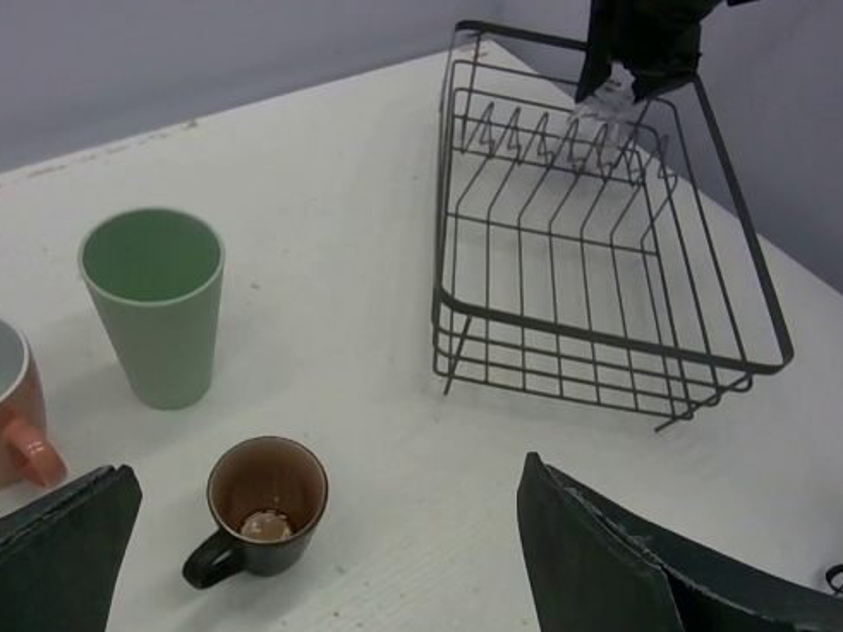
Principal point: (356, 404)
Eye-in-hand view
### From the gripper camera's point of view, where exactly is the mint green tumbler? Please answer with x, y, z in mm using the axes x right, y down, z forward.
-139, -97, 455

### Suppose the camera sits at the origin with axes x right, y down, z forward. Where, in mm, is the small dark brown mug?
-57, 52, 427

